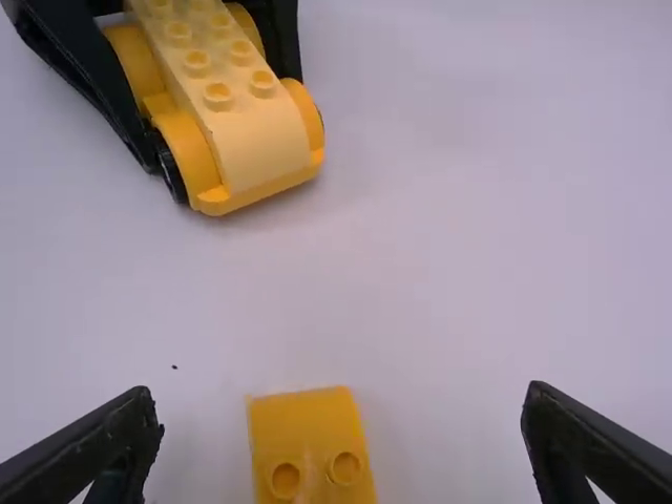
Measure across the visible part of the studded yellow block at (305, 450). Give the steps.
True size ≈ 3.0 cm
Edge pixels: (252, 457), (365, 444)
Apparent size = √((365 − 252)² + (457 − 444)²) = 114 px
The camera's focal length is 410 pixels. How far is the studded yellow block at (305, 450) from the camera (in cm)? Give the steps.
Distance = focal length × true size / apparent size = 410 × 3.0 / 114 = 10.8 cm
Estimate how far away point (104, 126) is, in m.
0.170
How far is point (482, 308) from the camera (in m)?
0.165
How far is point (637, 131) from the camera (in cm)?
23.6
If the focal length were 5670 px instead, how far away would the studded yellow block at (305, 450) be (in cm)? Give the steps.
Distance = focal length × true size / apparent size = 5670 × 3.0 / 114 = 149.2 cm
